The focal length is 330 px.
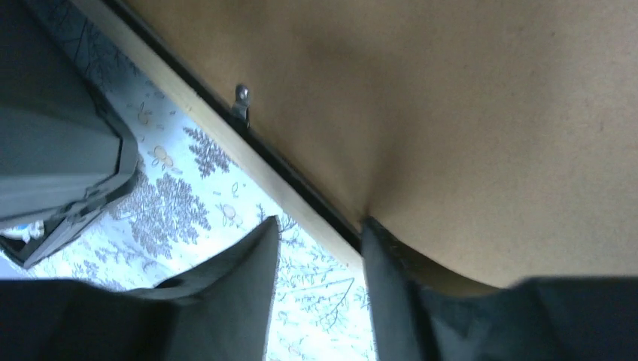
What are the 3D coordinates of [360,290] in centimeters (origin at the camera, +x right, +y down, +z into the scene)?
(2.2, 6.3, 19.3)

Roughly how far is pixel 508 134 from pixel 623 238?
0.179 feet

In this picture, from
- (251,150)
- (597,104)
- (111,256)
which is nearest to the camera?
(597,104)

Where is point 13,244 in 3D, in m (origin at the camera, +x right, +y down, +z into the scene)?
(-0.283, 0.055, 0.294)

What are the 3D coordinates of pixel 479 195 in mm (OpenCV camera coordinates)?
(61, 4, 126)

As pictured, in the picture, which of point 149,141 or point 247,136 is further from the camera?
point 149,141

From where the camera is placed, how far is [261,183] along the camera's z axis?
168 millimetres

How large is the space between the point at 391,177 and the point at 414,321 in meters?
0.081

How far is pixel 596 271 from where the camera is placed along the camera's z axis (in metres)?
0.122

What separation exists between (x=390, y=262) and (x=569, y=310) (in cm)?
6.0

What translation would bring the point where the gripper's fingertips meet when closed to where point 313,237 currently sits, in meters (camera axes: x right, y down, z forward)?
(-0.004, 0.009, 0.021)

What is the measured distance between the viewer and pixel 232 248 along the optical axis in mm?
103

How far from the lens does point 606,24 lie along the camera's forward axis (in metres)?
0.091

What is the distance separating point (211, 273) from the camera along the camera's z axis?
8.2 centimetres

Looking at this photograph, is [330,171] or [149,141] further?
[149,141]

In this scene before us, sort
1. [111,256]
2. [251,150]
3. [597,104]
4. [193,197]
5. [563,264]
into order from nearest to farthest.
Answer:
[597,104] → [563,264] → [251,150] → [193,197] → [111,256]

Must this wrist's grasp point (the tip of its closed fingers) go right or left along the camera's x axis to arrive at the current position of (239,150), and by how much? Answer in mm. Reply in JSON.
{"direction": "left", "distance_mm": 40}

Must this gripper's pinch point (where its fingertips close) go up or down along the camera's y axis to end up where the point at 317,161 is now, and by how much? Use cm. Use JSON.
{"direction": "up", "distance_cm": 2.9}

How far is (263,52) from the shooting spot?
0.457 feet

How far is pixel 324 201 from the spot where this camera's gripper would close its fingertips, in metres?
0.015

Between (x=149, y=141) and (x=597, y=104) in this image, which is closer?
(x=597, y=104)

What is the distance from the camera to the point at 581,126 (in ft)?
0.335

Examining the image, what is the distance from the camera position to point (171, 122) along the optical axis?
19.4 centimetres

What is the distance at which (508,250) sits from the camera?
0.132 metres

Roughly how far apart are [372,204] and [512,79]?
7.3cm

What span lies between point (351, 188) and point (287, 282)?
10.3cm

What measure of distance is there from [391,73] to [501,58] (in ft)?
0.117
